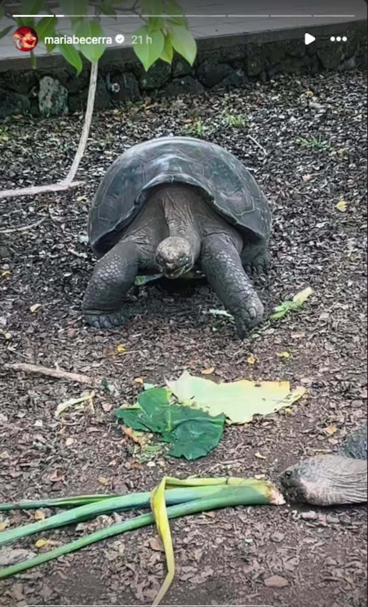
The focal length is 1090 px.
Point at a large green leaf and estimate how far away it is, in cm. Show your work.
Location: (175, 423)
Opposite edges: (120, 407), (218, 441)
Size in the image = sqrt((218 - 120)^2 + (441 - 407)^2) = 104 px
True size ≈ 33.1 cm
Depth = focal length * true size / size in the image = 1090 * 33.1 / 104 = 346.9 cm
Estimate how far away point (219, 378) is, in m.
3.529
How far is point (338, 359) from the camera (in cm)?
326.5
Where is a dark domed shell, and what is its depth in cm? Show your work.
Location: (170, 170)
Opposite edges: (97, 190), (254, 183)
Size in the image = sqrt((254 - 97)^2 + (190 - 183)^2) = 157 px
True size ≈ 65.2 cm
Depth = focal length * true size / size in the image = 1090 * 65.2 / 157 = 452.7 cm
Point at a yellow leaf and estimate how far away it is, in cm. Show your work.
Location: (235, 396)
Opposite edges: (172, 391), (299, 397)
Size in the image = sqrt((299 - 172)^2 + (397 - 391)^2) = 127 px
True size ≈ 40.4 cm
Depth = focal length * true size / size in the image = 1090 * 40.4 / 127 = 346.7 cm
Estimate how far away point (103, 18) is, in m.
2.915
